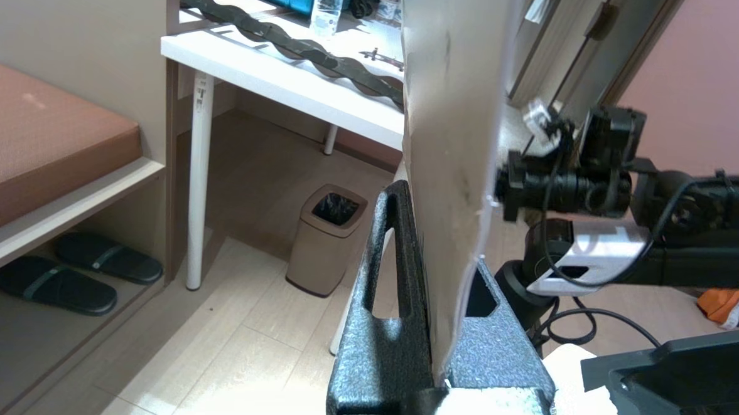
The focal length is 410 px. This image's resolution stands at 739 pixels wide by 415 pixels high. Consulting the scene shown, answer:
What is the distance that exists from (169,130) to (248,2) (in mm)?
448

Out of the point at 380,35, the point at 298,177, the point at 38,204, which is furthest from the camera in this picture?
the point at 298,177

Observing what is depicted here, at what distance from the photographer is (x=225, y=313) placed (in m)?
1.159

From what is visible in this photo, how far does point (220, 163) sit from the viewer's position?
1.716m

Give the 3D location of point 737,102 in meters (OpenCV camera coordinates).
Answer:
(1.372, -0.394, 1.477)

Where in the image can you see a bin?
[324, 239]

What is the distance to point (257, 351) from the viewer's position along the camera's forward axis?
1093 millimetres

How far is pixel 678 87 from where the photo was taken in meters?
1.506

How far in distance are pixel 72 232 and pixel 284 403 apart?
0.729m

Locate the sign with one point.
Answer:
(451, 136)

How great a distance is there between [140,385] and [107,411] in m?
0.079

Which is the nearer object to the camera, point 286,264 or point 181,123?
point 181,123

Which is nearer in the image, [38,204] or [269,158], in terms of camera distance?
[38,204]

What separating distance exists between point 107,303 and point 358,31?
946mm

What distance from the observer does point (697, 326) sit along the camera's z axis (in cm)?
179.5

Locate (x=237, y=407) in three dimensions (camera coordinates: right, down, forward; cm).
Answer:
(-32.0, 48.4, 96.3)

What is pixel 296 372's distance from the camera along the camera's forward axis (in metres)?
1.080

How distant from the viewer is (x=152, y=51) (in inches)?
31.48

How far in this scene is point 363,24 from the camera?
48.03 inches
